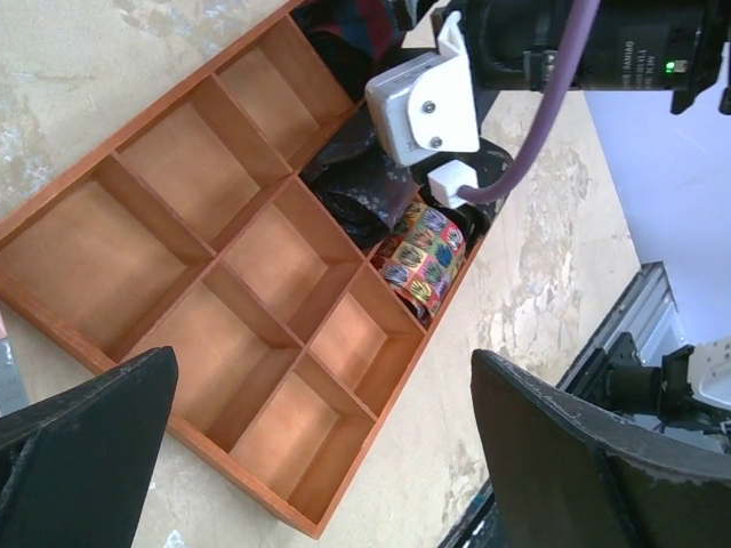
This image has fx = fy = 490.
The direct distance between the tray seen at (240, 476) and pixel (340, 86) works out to 29 centimeters.
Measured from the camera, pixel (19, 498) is 7 centimeters away.
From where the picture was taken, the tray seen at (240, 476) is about 29 centimeters away.
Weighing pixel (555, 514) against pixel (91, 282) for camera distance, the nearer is pixel (555, 514).
